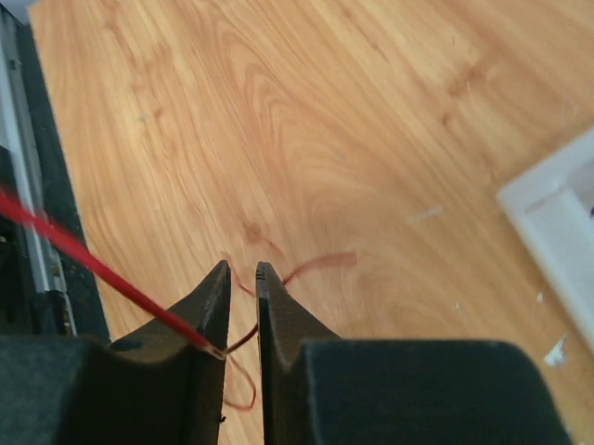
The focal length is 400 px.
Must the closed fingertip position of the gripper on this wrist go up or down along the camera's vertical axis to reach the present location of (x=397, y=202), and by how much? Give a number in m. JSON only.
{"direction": "up", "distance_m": 0.031}

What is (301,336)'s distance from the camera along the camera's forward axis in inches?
3.16

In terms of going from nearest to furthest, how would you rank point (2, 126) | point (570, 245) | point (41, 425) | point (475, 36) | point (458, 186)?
point (41, 425) < point (570, 245) < point (458, 186) < point (475, 36) < point (2, 126)

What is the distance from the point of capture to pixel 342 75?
28.4cm

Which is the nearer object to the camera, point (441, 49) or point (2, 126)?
point (441, 49)

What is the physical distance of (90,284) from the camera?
0.927 feet

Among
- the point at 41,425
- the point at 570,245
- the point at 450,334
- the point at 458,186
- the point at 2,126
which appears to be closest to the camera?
the point at 41,425

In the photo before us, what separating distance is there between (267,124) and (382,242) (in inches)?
4.56

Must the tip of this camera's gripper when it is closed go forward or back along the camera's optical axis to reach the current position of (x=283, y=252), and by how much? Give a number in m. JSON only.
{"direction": "forward", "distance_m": 0.102}

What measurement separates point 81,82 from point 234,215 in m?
0.202

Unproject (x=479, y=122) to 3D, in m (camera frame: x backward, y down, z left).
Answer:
(-0.254, -0.061, -0.111)

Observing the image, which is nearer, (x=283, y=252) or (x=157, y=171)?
(x=283, y=252)

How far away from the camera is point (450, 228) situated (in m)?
0.236

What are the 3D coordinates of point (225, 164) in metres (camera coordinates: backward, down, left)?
(-0.278, -0.041, 0.051)

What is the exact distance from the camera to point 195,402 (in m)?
0.069

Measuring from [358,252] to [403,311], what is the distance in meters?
0.041

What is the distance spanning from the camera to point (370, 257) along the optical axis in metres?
0.239

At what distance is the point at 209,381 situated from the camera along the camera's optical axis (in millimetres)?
85

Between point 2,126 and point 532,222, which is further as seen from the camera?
point 2,126

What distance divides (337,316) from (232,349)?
65 millimetres

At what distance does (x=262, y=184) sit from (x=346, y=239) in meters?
0.068

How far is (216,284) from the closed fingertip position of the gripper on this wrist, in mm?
33

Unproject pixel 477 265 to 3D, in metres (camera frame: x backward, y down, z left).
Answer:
(-0.227, 0.024, -0.098)

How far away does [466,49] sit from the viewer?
27.2 cm

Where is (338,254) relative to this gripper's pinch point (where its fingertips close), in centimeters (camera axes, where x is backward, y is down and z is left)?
(-9.5, 0.1, -4.4)

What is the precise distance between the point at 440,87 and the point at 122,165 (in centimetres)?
23.2

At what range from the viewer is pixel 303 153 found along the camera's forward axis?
0.269m
